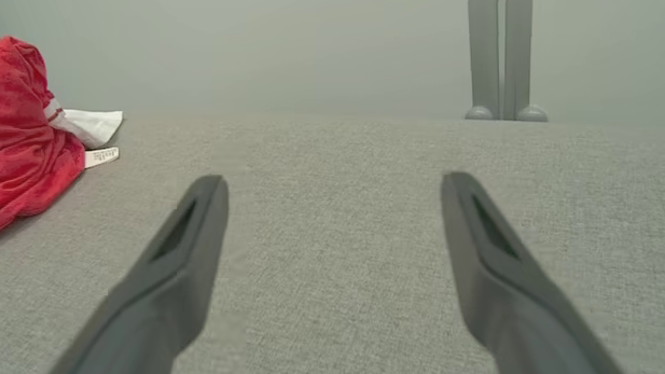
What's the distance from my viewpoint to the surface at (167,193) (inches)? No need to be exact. Roughly 16 inches.
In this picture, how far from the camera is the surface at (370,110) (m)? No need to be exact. Depth: 0.81 meters.
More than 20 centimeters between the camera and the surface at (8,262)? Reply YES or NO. YES.
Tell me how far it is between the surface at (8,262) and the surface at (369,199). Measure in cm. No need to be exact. Estimated: 26 centimeters.
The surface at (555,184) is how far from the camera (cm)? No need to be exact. The camera is 34 centimeters from the surface at (555,184).
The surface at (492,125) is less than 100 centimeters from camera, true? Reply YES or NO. YES.
